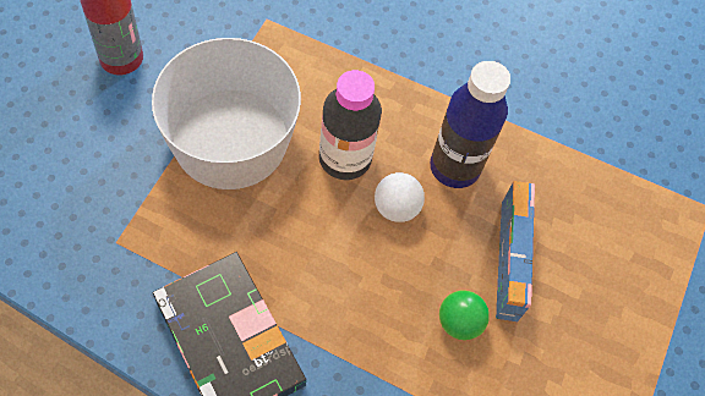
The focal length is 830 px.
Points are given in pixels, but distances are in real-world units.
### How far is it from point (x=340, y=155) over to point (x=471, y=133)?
About 11.4 centimetres

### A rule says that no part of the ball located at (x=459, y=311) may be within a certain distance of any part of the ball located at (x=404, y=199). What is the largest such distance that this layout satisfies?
About 7.4 centimetres

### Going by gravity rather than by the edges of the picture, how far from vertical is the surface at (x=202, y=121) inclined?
About 90°

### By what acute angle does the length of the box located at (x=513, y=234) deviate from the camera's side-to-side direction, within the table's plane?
About 83°

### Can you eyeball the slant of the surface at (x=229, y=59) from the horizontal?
About 82°

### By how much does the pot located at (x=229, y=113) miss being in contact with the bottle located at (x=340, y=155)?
About 2.0 centimetres

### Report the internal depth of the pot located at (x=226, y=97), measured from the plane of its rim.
About 6.7 centimetres

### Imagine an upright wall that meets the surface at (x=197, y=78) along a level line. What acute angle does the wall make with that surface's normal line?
About 81°

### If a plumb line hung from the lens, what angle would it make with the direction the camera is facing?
About 27°

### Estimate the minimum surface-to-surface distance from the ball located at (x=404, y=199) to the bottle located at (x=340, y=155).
About 2.2 centimetres

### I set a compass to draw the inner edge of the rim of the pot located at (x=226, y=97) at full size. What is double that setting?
About 12.4 centimetres

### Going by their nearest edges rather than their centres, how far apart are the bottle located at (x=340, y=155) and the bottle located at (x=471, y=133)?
About 5.3 centimetres

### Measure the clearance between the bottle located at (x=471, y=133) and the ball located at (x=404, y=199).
About 2.7 centimetres

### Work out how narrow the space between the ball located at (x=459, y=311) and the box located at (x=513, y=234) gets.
About 1.1 centimetres

